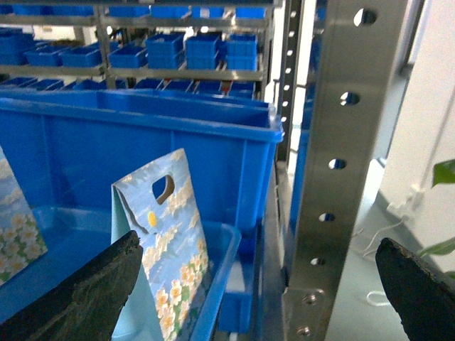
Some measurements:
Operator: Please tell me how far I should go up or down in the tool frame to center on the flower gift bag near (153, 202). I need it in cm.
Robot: Move 5.1cm down.
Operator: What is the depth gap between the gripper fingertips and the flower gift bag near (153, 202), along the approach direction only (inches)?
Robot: I'd say 3.7in.
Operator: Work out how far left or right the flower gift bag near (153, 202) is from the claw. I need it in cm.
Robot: Close to 6.9cm to the left.
